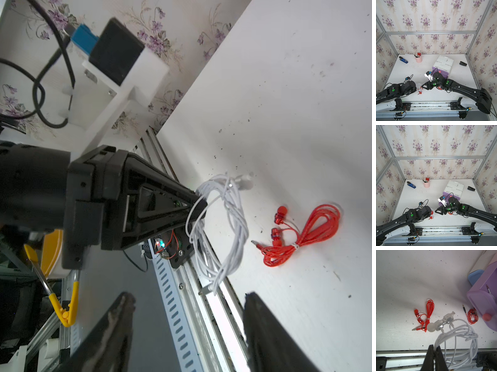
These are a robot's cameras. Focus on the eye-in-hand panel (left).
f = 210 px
So is the surface at [294, 64] further from the camera than 10 inches, would you say?
A: Yes
B: No
Answer: A
So is the surface at [280, 120] further from the camera than 10 inches, would you say?
A: No
B: Yes
Answer: B
Is the separation between the surface at [333, 240] and the camera under 7 inches?
A: No
B: Yes
Answer: A
From where the camera sits, does the surface at [335, 196] lie nearer than the surface at [153, 134]?
A: No
B: Yes
Answer: B
The surface at [248, 50] or the surface at [282, 288], farther from camera?
A: the surface at [248, 50]
B: the surface at [282, 288]
Answer: A
